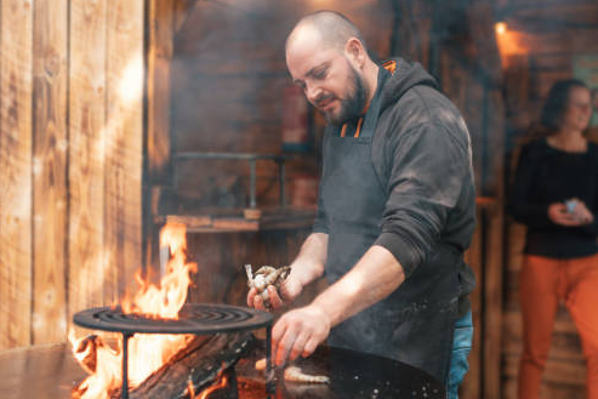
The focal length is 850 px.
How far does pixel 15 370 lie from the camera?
2329 millimetres

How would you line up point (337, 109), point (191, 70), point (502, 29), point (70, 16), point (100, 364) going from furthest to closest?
1. point (191, 70)
2. point (502, 29)
3. point (70, 16)
4. point (337, 109)
5. point (100, 364)

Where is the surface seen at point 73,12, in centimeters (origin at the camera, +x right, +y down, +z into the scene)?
(-95, -79, 360)

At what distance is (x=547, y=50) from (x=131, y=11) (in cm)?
328

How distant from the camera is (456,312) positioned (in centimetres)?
265

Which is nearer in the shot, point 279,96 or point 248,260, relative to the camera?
point 248,260

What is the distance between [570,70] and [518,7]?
1.84 ft

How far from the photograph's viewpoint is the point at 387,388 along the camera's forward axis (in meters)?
2.14

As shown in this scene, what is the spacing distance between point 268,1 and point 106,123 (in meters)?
3.12

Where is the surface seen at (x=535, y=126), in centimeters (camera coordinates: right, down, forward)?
(162, -50, 574)

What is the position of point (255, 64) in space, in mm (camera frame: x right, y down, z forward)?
(-342, -1056, 6660)

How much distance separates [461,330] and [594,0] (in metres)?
3.66

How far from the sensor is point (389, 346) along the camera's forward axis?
2.61m

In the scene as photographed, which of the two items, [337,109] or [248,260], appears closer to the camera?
[337,109]

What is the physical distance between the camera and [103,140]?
139 inches

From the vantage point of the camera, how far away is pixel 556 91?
5047 millimetres

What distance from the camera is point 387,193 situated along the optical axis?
2565 millimetres

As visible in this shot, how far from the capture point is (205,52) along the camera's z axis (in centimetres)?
680

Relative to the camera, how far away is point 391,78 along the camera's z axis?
263 centimetres

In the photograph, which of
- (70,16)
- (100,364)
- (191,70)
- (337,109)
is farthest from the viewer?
(191,70)

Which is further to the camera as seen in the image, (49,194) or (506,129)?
(506,129)

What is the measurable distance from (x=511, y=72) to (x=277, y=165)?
1.87 m

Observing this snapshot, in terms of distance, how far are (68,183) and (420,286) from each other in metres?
1.75
